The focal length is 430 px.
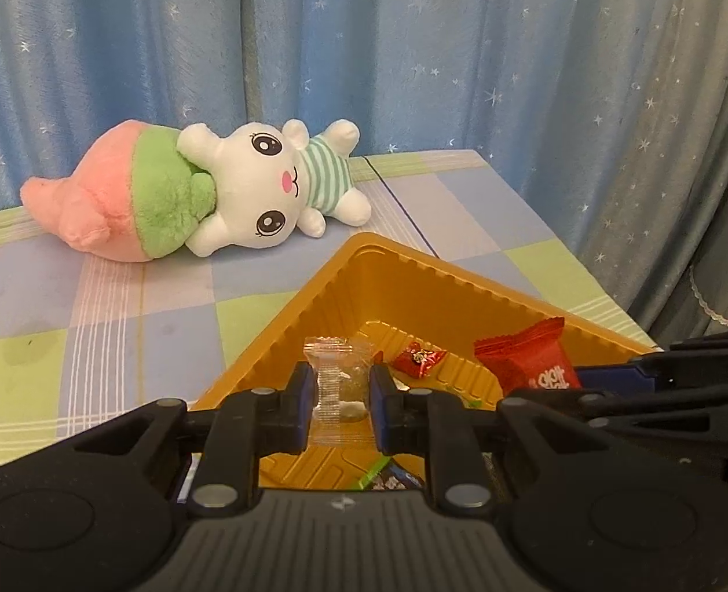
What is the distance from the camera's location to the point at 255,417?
0.090m

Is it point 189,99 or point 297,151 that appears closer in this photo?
point 297,151

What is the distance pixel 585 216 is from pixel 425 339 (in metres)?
0.641

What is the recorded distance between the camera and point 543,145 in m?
0.782

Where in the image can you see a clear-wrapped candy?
(336, 376)

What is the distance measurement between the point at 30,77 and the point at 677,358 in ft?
2.314

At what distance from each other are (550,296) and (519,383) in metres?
0.245

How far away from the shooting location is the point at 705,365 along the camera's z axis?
0.450 ft

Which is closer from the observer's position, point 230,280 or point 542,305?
point 542,305

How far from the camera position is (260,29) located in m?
0.462

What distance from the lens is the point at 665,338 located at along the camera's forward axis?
114.1 centimetres

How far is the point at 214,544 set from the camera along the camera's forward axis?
5.0 cm

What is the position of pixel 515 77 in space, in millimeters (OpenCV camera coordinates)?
(276, -384, 668)

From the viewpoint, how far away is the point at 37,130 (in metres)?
0.449

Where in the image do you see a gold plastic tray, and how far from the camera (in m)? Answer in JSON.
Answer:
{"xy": [411, 271], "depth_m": 0.330}

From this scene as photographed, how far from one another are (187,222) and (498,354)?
29.2 centimetres

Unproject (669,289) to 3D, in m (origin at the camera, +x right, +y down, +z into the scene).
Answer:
(0.955, -0.004, 1.104)

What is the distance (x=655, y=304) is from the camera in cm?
115.8

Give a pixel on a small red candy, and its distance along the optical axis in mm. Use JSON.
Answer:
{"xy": [418, 358], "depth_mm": 314}

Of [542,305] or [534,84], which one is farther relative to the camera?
[534,84]
